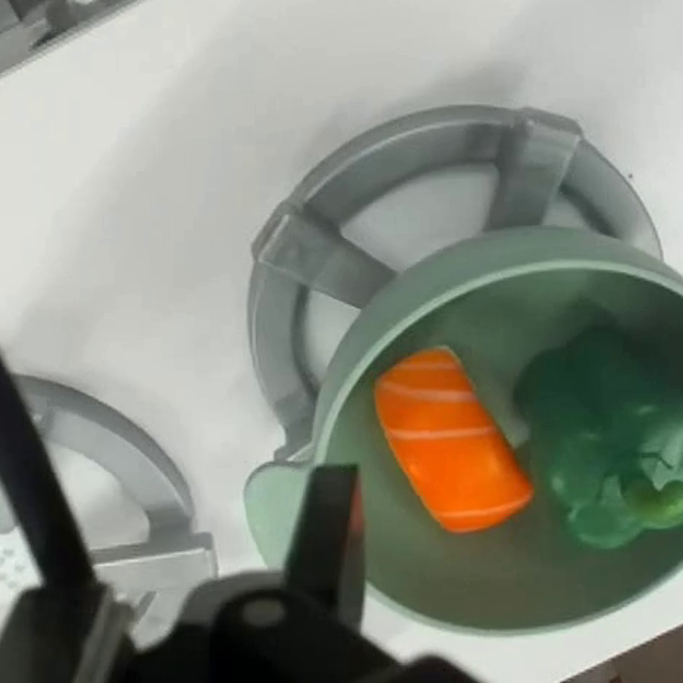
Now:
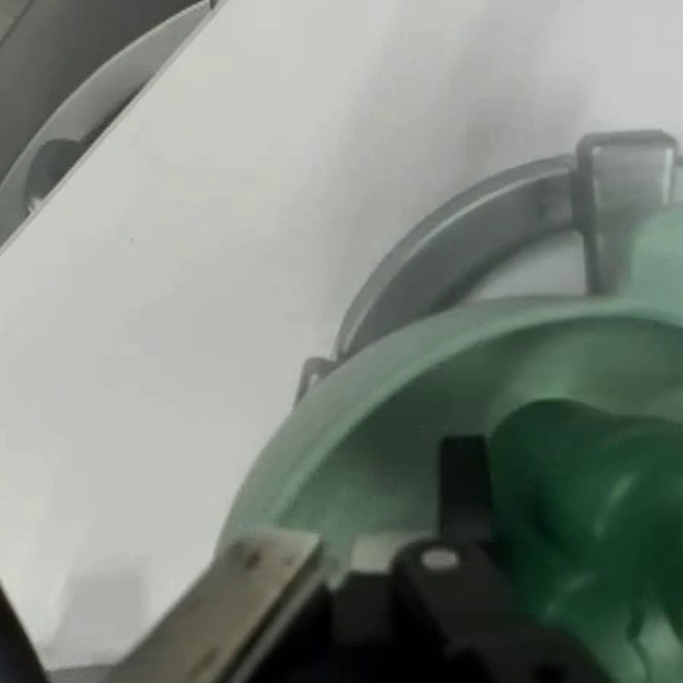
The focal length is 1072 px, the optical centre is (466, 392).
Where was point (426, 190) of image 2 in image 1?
[394, 102]
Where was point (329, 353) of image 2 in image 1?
[295, 201]
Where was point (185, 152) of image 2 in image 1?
[228, 17]
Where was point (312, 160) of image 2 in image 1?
[320, 53]
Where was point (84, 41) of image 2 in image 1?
out of view
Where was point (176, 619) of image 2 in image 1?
on the gripper
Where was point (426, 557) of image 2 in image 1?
on the gripper
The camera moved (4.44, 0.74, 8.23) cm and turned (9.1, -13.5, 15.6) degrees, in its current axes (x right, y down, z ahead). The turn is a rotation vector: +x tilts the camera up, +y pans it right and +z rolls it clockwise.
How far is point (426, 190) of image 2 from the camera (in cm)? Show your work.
In image 1: (394, 102)
Lens distortion: small
Without the rotation = (394, 102) rotated by (-9.1, 13.5, -15.6) degrees = (593, 272)
Shift in x = 593 - 426 = 167 px
Pixels from centre = 593 - 466 = 127 px
Depth = (focal length × move right - pixels from centre × move ahead) / shift = (1072 × 4.44 - 127 × 8.23) / 167 = (4759.68 - 1045.21) / 167 = 3714.47 / 167 = 22.2 cm
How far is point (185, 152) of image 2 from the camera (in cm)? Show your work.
In image 1: (228, 17)
Lens distortion: small
Without the rotation = (228, 17) rotated by (-9.1, 13.5, -15.6) degrees = (423, 245)
Shift in x = 423 - 185 = 238 px
Pixels from centre = 423 - 466 = -43 px
Depth = (focal length × move right - pixels from centre × move ahead) / shift = (1072 × 4.44 - (-43) × 8.23) / 238 = (4759.68 - (-353.89)) / 238 = 5113.57 / 238 = 21.5 cm
